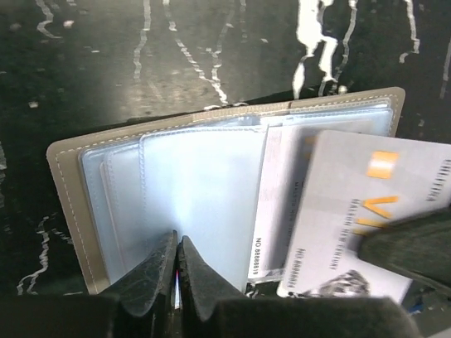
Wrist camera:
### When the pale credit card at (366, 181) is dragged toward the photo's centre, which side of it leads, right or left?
left

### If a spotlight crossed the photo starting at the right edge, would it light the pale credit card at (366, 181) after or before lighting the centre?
before

